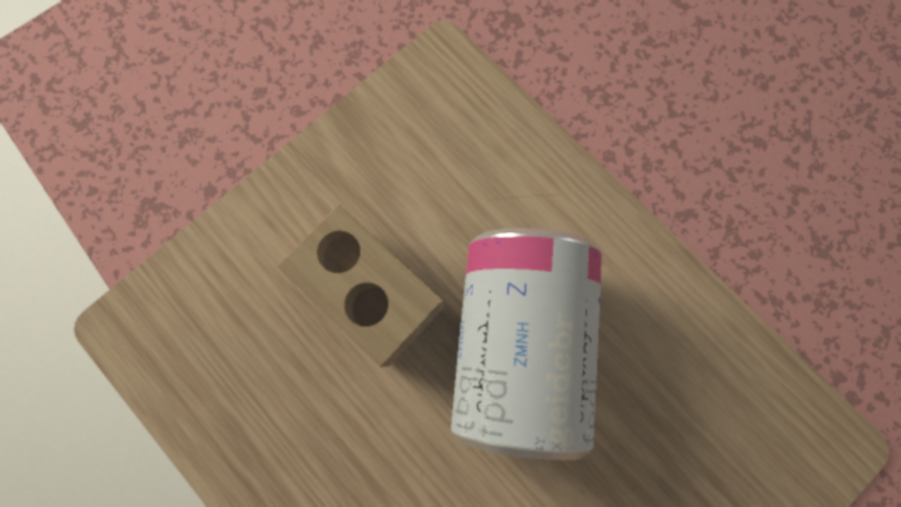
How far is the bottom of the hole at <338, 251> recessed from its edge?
~1.6 centimeters.
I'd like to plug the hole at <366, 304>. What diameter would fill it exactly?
~2.4 centimeters.
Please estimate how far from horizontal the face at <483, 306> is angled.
~48 degrees.
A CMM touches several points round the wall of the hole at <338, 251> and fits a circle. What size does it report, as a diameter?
~2.4 centimeters.
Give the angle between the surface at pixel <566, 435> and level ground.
~27 degrees.
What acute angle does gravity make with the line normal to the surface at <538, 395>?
~3 degrees.
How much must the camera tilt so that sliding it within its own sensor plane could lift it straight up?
~79 degrees.
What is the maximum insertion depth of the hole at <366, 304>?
~2.5 centimeters.
